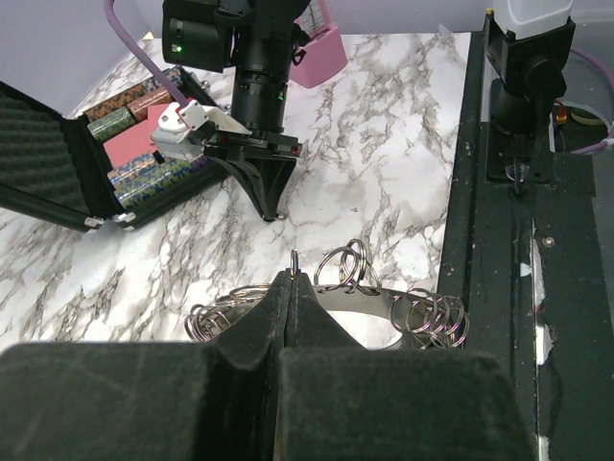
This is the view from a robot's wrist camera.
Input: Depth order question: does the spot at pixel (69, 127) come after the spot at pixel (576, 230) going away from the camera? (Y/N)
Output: Y
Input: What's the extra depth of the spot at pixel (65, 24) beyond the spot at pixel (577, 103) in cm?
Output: 19.6 cm
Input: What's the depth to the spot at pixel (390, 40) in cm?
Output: 66.9 cm
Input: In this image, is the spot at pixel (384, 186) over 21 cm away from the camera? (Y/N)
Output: Y
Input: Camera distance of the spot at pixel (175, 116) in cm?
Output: 32.7 cm
